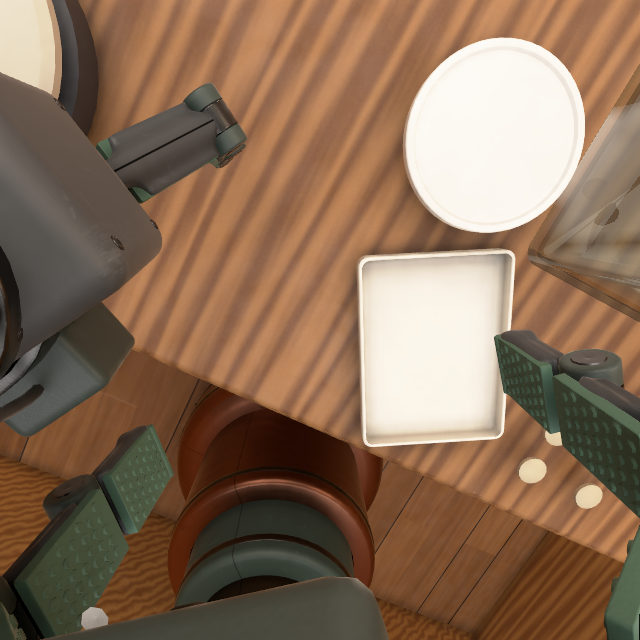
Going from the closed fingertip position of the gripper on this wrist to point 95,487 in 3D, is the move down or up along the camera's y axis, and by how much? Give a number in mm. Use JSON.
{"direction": "down", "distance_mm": 19}

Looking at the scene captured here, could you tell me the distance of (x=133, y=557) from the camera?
1.098 meters

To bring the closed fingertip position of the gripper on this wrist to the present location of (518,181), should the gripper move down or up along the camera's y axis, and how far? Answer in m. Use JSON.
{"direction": "up", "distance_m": 0.130}

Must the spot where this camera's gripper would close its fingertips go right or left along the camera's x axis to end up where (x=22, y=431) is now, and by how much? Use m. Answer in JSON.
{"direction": "left", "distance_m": 0.089}

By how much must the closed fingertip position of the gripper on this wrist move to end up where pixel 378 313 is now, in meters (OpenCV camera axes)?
(0.045, -0.040, 0.173)

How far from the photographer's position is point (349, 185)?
0.319 meters

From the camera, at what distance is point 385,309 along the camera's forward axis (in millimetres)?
341

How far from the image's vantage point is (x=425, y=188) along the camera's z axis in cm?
28.5

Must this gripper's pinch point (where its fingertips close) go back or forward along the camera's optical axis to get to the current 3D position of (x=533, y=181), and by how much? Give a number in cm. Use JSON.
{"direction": "forward", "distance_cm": 11.9}

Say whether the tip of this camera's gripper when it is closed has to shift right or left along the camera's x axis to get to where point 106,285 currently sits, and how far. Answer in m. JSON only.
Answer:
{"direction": "left", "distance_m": 0.052}

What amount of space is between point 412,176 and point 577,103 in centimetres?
11.5

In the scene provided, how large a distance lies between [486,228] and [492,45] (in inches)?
4.43

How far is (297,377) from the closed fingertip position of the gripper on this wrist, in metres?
0.189

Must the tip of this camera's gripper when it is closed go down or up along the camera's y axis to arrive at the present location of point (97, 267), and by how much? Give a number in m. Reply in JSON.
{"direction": "up", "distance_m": 0.047}

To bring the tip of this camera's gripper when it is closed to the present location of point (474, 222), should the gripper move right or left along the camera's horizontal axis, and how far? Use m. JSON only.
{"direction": "right", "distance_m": 0.105}

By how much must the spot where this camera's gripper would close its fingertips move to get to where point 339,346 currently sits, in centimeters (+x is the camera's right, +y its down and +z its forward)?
(1.4, -1.3, 18.2)

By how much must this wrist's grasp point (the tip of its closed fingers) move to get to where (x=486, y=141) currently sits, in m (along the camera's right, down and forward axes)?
(0.108, -0.154, 0.111)

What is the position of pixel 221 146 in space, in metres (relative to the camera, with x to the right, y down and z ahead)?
(-0.042, -0.074, 0.178)

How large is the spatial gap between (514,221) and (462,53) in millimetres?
113

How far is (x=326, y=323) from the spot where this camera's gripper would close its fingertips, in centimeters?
17.9
